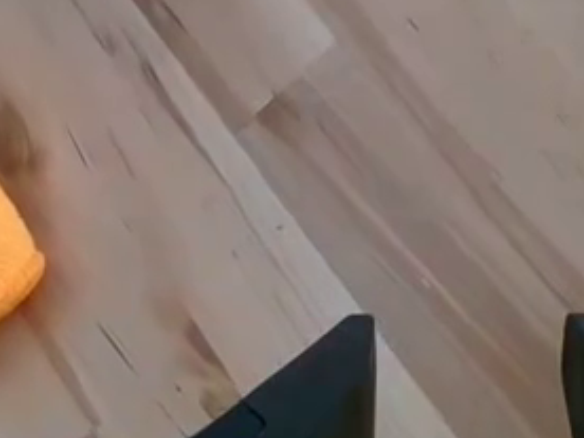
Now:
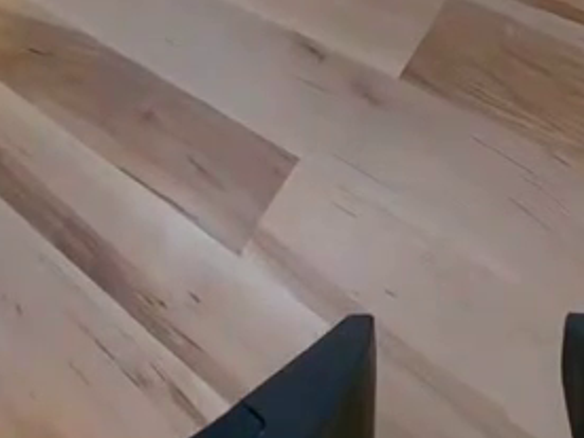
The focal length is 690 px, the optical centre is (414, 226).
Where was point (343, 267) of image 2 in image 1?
out of view
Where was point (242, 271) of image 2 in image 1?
out of view
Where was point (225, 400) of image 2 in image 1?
[200, 91]
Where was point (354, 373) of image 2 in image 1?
on the gripper
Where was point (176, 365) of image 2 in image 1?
[154, 40]
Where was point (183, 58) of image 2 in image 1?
out of view
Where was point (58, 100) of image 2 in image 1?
out of view
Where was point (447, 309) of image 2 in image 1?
[472, 58]
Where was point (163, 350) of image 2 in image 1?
[143, 20]
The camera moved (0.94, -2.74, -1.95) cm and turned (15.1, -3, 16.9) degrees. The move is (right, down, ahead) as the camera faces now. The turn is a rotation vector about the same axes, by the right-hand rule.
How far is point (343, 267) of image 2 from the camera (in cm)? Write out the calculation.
In image 1: out of view, so can't triangulate
Depth ≈ 24.4 cm
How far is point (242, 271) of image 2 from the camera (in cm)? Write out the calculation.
In image 1: out of view, so can't triangulate
Depth ≈ 26.1 cm
